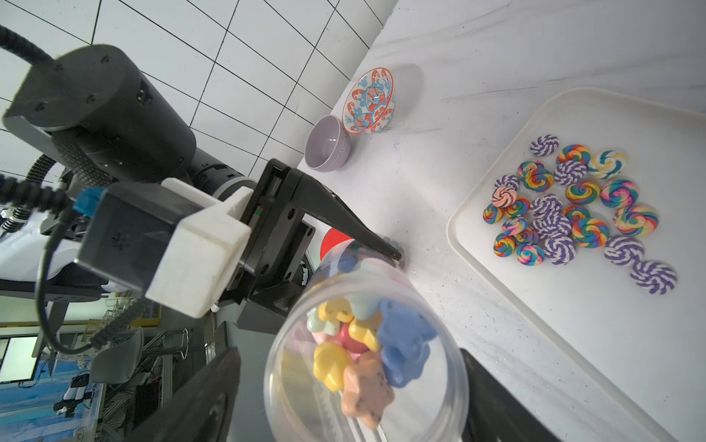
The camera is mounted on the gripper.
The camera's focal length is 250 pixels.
[request] so is the white tray near (573, 344) left of the tool tip or what
[1] Yes
[2] No
[reply] 2
[request] How much distance separates the camera from the white tray near (573, 344)?
[1] 24.5 cm
[2] 41.9 cm
[3] 71.7 cm
[reply] 1
